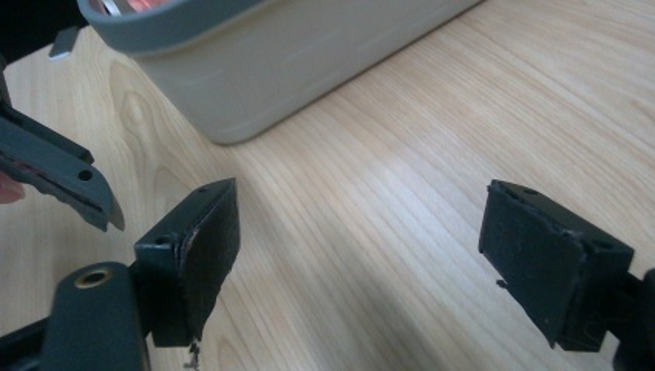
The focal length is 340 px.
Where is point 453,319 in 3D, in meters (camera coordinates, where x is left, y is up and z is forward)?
(-0.049, -0.052, 0.131)

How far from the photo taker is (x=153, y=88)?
256 mm

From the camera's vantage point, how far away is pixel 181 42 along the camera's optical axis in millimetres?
138

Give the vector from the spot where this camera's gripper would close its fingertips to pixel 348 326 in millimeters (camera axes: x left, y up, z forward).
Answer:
(0, -51, 25)

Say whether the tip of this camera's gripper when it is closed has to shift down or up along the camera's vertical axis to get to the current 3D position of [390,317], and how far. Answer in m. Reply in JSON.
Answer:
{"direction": "down", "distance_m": 0.047}

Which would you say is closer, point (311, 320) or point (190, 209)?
point (190, 209)

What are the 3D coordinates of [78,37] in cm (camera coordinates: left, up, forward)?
(24.7, 14.6, 33.0)

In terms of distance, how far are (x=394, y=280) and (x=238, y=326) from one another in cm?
7.1

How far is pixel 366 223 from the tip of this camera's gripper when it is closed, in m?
0.050

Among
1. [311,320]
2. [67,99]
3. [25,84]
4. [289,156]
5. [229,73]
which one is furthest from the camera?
[25,84]

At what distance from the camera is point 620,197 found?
0.143m

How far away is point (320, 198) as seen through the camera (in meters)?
0.173

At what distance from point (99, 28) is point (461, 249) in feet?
0.586

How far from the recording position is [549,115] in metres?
0.172

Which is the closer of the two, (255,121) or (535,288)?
(535,288)

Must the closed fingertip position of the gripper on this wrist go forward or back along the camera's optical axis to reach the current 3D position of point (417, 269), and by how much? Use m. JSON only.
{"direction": "forward", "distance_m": 0.031}

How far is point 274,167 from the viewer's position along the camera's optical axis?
0.190 metres

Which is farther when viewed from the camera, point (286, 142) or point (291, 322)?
point (286, 142)

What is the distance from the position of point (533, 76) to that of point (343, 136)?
0.113 m

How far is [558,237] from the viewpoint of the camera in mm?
69

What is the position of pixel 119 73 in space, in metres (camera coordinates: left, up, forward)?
(0.173, 0.093, 0.278)

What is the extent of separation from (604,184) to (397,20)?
0.449 ft

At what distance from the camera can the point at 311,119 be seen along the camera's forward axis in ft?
0.672

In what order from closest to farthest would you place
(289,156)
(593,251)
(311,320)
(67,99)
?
(593,251) < (311,320) < (289,156) < (67,99)

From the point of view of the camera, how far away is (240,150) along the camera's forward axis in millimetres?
203

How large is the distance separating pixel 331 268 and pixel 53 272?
153mm
